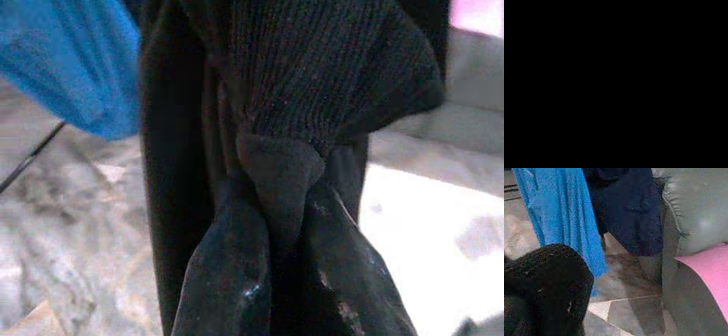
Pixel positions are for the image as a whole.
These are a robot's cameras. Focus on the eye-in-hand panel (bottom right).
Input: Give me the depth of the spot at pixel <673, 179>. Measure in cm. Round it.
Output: Its depth is about 74 cm.
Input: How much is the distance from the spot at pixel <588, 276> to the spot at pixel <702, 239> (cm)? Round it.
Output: Somewhere around 58 cm.
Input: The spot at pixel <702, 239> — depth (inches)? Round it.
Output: The camera is 26 in from the spot at pixel <702, 239>.
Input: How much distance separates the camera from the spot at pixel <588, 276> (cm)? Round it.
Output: Its depth is about 11 cm.
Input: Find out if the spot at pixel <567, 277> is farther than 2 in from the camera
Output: yes
